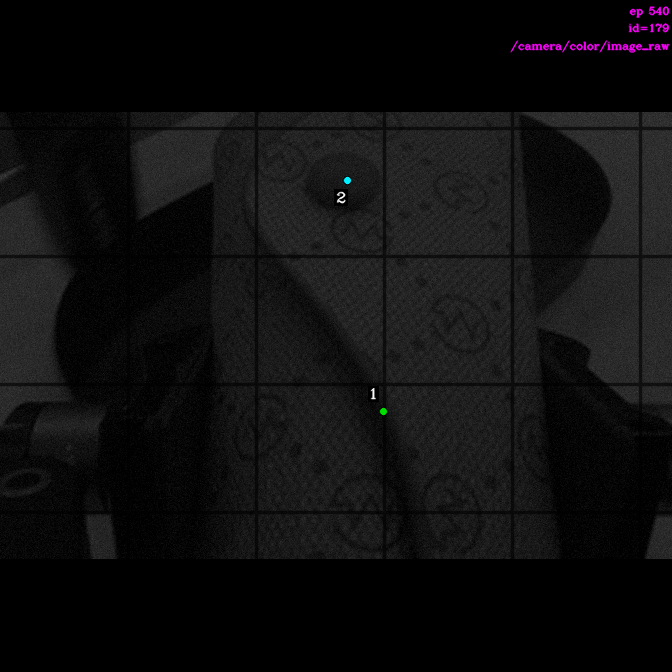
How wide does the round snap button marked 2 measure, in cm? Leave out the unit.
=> 1.1
